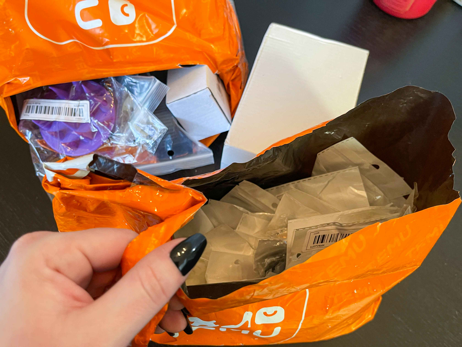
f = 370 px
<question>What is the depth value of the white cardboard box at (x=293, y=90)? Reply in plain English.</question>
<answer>Looks like 34.9 centimeters.</answer>
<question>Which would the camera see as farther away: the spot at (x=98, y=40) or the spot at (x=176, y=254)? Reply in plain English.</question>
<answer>That's the spot at (x=98, y=40).</answer>
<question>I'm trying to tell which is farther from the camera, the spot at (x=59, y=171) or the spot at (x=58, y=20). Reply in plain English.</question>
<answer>The spot at (x=58, y=20), it's more distant.</answer>
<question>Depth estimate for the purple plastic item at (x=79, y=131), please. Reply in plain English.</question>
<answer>32.3 centimeters, roughly.</answer>
